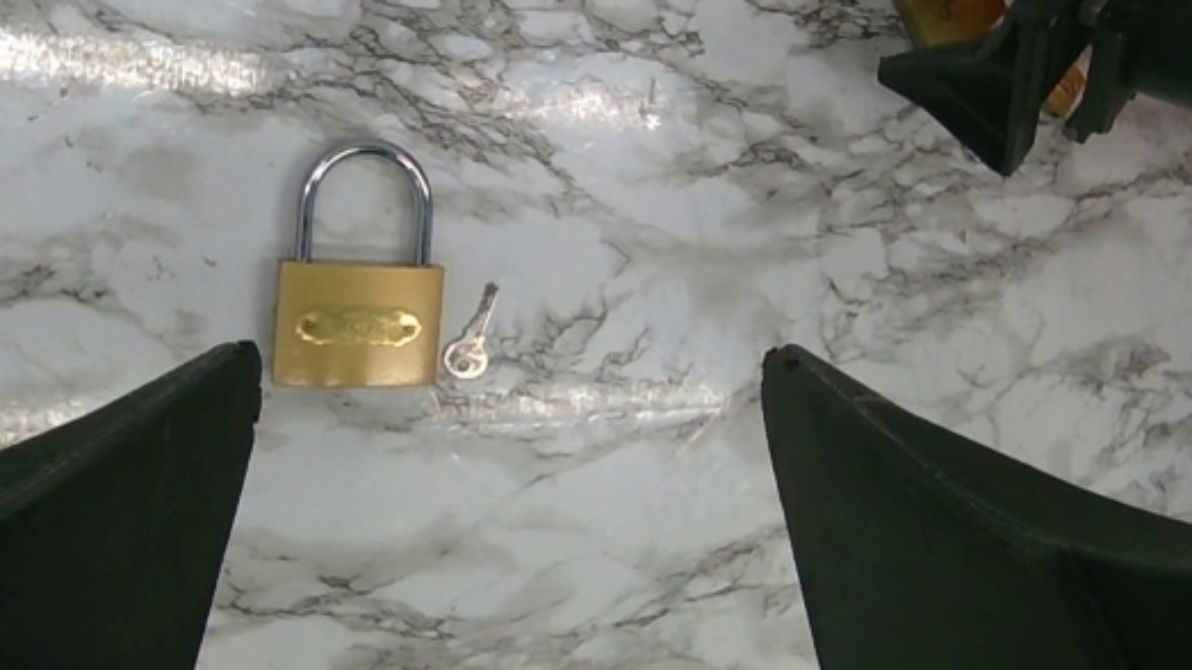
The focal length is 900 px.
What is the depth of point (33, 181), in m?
0.32
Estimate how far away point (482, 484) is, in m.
0.41
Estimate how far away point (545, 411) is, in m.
0.41
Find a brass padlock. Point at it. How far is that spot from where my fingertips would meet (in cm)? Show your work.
Where the fingertips would meet: pixel (508, 358), depth ≈ 14.9 cm
Brass padlock: pixel (354, 320), depth ≈ 35.6 cm
Ahead = object depth - fingertip depth = 35.6 - 14.9 = 20.7 cm
Right of the fingertips ≈ -7.0 cm
Down from the fingertips ≈ 1.1 cm
Distance = √(ahead² + right² + down²) = √(20.7² + (-7.0)² + 1.1²) = 21.9 cm
